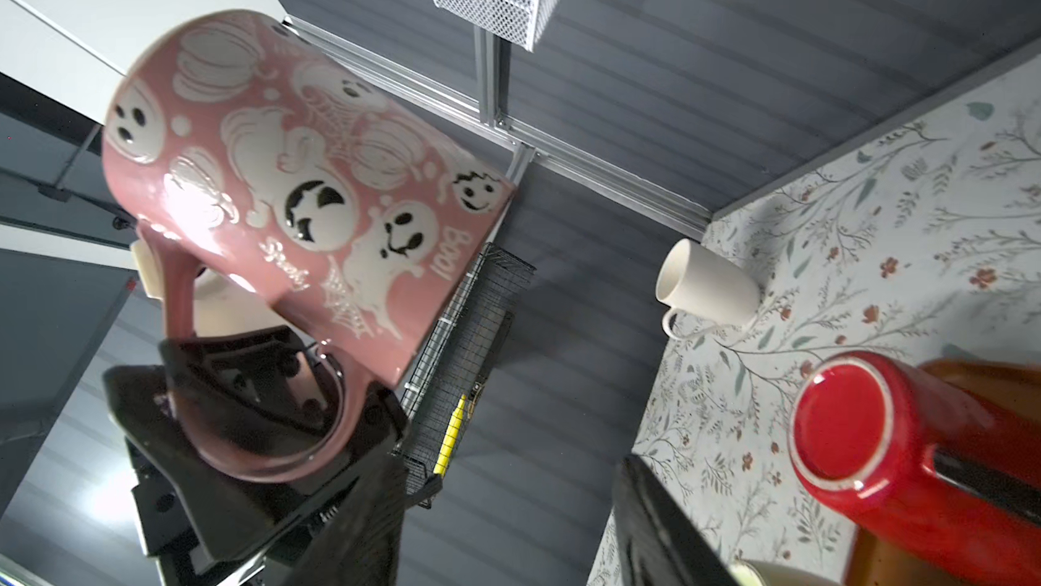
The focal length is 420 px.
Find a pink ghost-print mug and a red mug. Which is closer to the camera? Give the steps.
Pink ghost-print mug: pixel (278, 177), depth ≈ 12.9 cm
Red mug: pixel (962, 482), depth ≈ 17.5 cm
Compare the depths: 12.9 < 17.5
Answer: pink ghost-print mug
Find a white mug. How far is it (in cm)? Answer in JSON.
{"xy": [706, 288], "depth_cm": 49.3}
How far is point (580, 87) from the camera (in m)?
0.641
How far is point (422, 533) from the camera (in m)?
0.720
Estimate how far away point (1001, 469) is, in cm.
18.4
